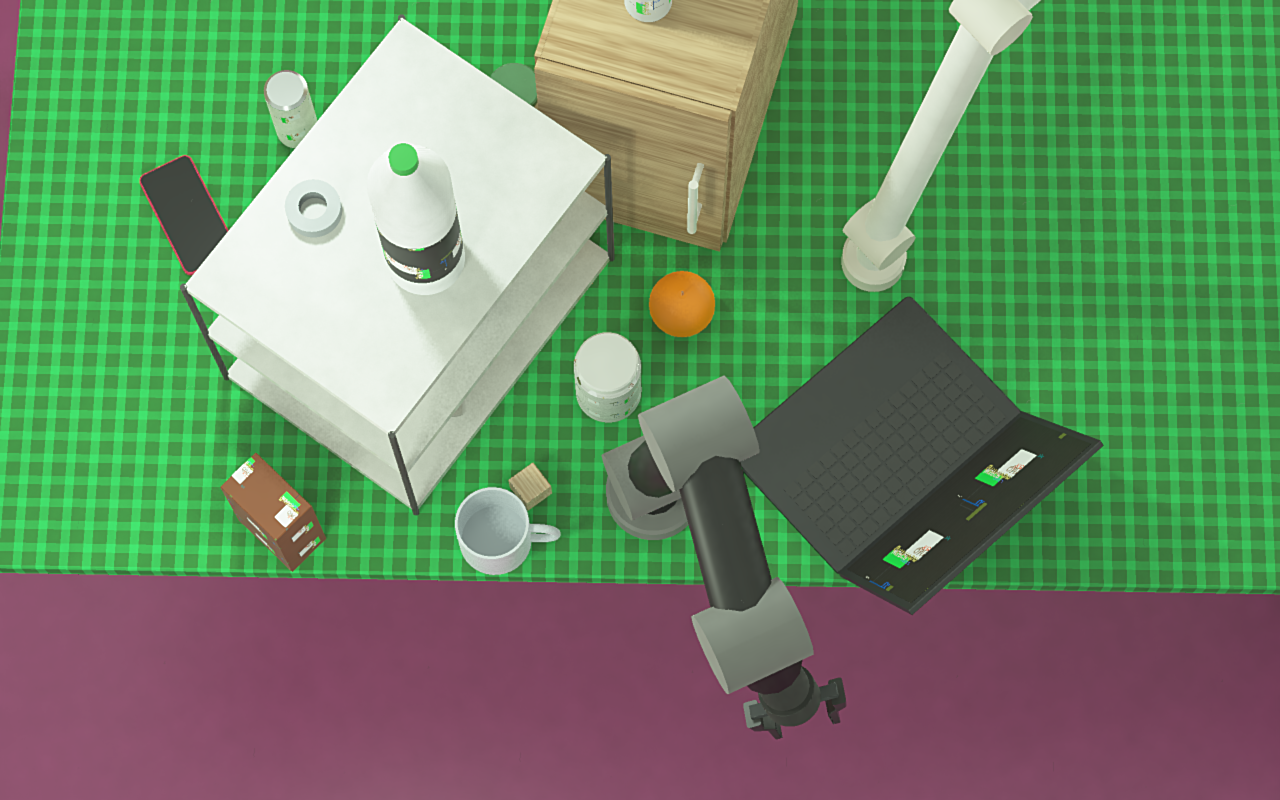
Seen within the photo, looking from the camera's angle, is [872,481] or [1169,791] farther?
[1169,791]

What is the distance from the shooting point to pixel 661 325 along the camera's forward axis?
11.730 feet

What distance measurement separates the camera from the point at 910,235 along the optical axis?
3.522 meters

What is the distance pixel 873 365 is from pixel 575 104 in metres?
0.537

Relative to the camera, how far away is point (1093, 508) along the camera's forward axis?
139.97 inches

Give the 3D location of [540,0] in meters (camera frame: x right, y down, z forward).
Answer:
(-0.126, -0.508, 3.746)

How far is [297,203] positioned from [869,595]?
1440 mm

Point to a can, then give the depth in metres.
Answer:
(289,106), 3.563 metres

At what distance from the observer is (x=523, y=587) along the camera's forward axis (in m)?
4.420

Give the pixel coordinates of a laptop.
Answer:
[907, 459]

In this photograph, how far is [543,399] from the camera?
3597mm

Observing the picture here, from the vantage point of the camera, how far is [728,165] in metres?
3.399

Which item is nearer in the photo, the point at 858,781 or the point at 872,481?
the point at 872,481

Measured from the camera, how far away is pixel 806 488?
11.652ft

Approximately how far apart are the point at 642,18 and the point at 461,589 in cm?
138.9

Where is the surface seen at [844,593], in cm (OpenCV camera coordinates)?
(30.6, 29.0, 441.5)

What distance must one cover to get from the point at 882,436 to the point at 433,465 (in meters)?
0.544

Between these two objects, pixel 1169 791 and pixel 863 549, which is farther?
pixel 1169 791

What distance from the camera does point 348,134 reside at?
3.324 meters
